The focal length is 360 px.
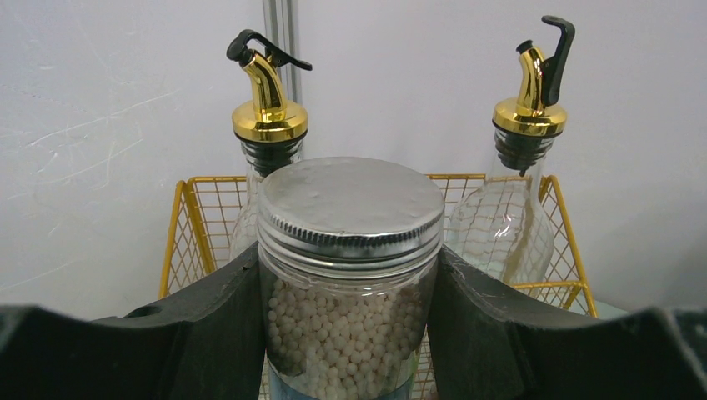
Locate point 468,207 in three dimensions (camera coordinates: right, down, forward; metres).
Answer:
(0.070, 0.005, 0.222)

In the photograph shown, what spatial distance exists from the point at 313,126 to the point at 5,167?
0.352m

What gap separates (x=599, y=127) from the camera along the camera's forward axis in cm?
36.8

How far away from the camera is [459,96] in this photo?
16.45 inches

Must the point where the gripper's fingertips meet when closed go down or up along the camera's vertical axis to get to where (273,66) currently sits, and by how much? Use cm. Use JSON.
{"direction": "up", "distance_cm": 7.7}

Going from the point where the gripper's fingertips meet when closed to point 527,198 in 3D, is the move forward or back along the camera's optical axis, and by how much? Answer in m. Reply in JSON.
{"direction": "forward", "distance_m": 0.058}

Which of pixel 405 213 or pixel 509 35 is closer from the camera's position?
pixel 405 213

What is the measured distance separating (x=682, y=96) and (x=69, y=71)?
20.63 inches

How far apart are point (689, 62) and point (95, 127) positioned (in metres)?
0.520

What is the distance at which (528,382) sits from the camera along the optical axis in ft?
0.204

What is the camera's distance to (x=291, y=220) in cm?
9.0

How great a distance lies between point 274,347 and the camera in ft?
0.357

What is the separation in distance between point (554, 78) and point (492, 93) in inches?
9.64

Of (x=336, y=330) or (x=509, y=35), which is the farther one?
(x=509, y=35)

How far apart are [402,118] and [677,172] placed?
296 millimetres

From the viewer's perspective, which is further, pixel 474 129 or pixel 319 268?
pixel 474 129

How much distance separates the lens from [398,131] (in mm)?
479

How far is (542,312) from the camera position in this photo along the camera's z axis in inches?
2.85

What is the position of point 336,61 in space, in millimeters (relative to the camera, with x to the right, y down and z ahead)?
(-26, -182, 466)

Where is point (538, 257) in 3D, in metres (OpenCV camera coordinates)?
(0.113, 0.036, 0.222)

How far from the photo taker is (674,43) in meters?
0.310

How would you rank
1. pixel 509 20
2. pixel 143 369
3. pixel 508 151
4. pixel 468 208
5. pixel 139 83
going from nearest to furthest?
pixel 143 369 → pixel 508 151 → pixel 468 208 → pixel 139 83 → pixel 509 20

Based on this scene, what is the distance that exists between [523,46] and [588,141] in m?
0.261

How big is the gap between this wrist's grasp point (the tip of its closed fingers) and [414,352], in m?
0.051

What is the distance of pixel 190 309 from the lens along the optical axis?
7.7cm

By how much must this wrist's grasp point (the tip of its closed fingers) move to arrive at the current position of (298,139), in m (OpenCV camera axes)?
(-0.026, -0.048, 0.021)

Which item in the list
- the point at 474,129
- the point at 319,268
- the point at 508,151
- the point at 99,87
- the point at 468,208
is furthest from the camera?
the point at 474,129
